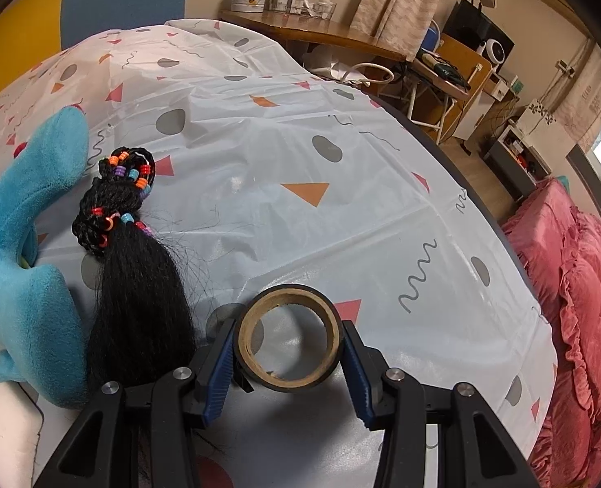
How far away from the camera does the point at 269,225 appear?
0.510 feet

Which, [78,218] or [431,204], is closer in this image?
[78,218]

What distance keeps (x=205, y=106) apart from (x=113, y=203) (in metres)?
0.14

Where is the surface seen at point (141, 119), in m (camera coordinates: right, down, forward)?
(-0.140, -0.116, 0.173)

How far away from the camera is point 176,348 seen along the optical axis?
0.09m

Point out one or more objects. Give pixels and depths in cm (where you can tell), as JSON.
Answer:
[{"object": "black beaded hairpiece", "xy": [138, 284], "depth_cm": 8.3}, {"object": "black tape roll", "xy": [293, 383], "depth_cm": 9.1}, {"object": "blue plush toy", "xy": [20, 251]}, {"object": "red quilt", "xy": [578, 280]}]

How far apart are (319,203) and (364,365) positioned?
0.12 m

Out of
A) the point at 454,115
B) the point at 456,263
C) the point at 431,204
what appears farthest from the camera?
the point at 454,115

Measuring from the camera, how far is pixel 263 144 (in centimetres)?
19.1

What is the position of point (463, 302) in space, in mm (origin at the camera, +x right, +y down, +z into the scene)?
(126, 43, 160)

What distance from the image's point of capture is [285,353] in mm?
118

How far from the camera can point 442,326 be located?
146 millimetres

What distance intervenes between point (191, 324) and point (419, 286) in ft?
0.47

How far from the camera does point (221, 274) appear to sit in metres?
0.13

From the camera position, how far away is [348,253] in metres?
0.16

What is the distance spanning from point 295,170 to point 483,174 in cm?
198.4

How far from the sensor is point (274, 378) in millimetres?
92

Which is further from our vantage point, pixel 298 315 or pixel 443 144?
pixel 443 144
